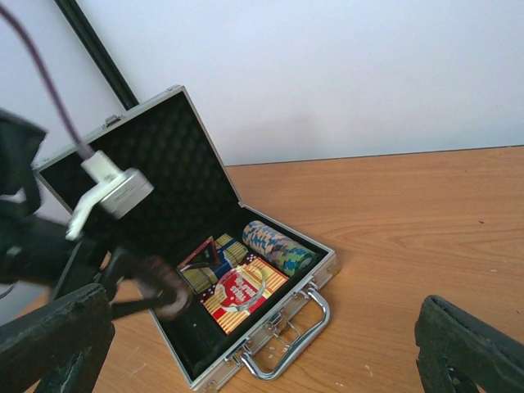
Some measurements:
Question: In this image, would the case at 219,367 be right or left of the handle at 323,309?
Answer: left

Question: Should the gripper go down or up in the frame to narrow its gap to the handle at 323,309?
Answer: down

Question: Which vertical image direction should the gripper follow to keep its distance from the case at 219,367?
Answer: up

